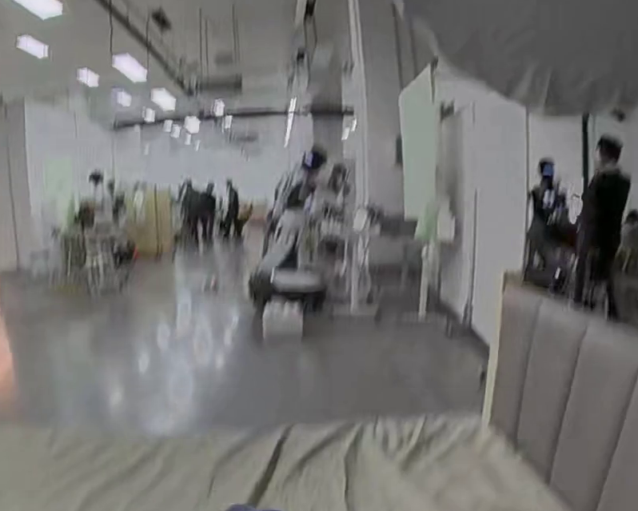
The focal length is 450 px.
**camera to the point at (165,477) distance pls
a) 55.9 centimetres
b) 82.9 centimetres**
b)

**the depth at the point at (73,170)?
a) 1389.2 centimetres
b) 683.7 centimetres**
b)

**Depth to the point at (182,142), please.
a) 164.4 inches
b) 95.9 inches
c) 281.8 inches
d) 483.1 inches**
c)

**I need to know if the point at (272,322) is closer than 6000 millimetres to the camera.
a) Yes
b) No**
a)

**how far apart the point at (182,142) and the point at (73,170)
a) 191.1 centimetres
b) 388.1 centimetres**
a)

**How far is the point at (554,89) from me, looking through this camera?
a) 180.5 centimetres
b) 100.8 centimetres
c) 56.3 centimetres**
b)

